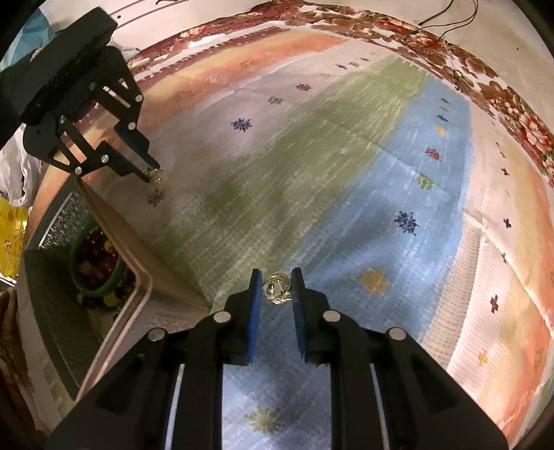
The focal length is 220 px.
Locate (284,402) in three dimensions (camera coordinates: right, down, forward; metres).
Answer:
(0.004, 0.107, 0.097)

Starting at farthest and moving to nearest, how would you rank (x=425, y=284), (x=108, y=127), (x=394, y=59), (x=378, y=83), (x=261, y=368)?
(x=394, y=59) → (x=378, y=83) → (x=108, y=127) → (x=425, y=284) → (x=261, y=368)

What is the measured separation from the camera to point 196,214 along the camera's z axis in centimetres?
16.9

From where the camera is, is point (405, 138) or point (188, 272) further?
point (405, 138)

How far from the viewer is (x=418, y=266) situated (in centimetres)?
14.1

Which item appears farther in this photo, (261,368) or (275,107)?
(275,107)

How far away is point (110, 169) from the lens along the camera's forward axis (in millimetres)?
193

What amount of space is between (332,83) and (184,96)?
221 mm

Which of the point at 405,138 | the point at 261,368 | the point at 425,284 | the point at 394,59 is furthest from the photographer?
the point at 394,59

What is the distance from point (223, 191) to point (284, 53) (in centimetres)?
35.3

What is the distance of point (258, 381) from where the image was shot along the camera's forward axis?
10.6cm

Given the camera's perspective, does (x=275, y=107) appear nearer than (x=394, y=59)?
Yes

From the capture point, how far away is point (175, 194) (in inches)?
7.00

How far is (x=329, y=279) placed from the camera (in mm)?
141

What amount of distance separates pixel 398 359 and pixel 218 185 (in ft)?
0.580

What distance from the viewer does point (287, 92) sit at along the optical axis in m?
0.249

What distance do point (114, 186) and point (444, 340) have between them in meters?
0.341

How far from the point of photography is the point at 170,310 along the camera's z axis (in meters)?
0.089

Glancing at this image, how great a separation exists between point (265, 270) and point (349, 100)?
0.789 ft

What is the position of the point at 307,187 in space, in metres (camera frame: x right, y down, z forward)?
(0.025, -0.031, 0.177)

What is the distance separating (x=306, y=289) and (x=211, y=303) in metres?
0.072

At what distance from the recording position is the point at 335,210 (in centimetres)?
16.7

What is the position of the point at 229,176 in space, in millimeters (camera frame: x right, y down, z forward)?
(-42, -43, 185)
